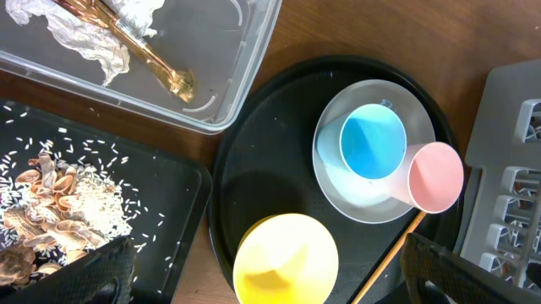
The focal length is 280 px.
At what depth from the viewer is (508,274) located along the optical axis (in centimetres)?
33.4

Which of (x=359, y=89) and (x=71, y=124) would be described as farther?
(x=359, y=89)

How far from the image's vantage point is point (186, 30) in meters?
0.31

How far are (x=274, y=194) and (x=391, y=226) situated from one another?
0.18 meters

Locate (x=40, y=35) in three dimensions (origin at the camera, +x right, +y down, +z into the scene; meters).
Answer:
(-0.228, -0.116, 0.269)

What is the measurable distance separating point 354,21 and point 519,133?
272 mm

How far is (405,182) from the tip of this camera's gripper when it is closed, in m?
0.24

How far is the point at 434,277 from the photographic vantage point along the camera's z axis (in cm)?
7.8

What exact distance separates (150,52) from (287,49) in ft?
0.55

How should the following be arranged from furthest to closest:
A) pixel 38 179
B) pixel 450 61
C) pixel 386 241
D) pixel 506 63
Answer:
pixel 506 63, pixel 450 61, pixel 386 241, pixel 38 179

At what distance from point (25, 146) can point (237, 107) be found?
8.86 inches

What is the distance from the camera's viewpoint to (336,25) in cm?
36.7

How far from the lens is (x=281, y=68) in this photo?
1.135 ft

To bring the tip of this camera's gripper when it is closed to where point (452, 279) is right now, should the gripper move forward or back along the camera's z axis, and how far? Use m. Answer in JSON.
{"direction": "back", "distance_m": 0.025}

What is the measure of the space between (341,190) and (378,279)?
0.14m

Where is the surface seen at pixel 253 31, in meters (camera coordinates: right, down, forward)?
(-0.022, -0.144, 0.325)

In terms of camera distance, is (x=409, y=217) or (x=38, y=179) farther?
(x=409, y=217)

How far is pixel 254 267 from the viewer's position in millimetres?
330

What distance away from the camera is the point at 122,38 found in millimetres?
266

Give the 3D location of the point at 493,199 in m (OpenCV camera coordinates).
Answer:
(0.303, 0.064, 0.371)

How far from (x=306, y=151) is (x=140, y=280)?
0.24 metres

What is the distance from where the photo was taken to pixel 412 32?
1.316 ft

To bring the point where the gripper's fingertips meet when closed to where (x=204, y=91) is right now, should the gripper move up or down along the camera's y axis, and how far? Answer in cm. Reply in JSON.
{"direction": "up", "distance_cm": 10.4}

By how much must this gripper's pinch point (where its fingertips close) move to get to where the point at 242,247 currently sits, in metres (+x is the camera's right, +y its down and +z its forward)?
(-0.029, 0.063, 0.182)

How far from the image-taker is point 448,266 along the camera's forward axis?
7.2 centimetres

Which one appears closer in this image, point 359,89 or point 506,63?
point 359,89

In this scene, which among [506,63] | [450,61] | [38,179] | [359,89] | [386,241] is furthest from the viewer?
[506,63]
